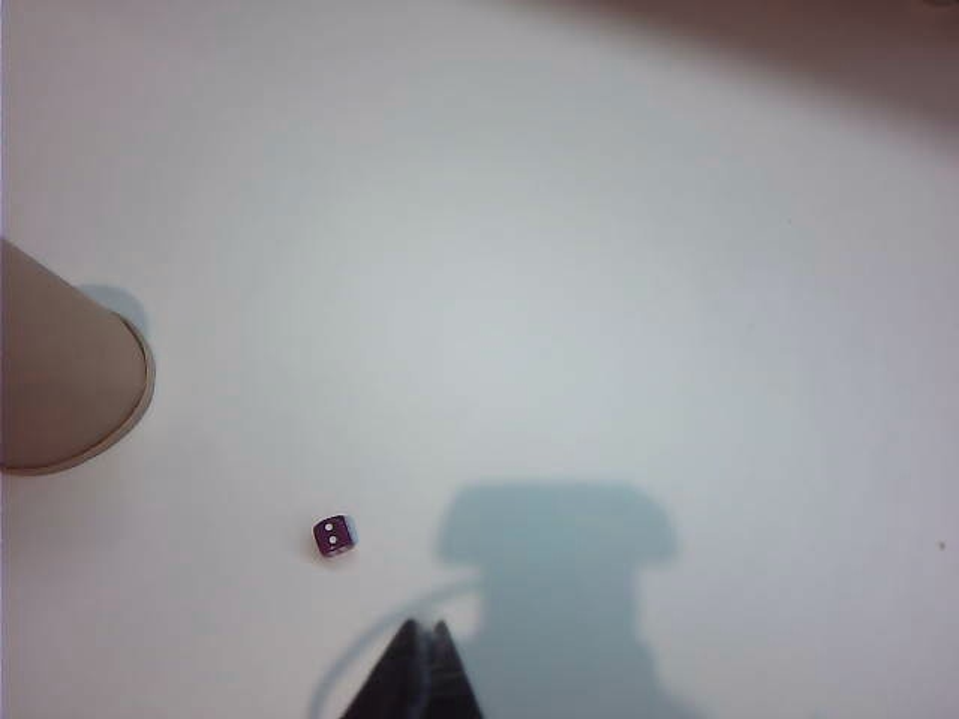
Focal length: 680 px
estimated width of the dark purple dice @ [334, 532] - 0.014m
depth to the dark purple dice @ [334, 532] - 0.255m
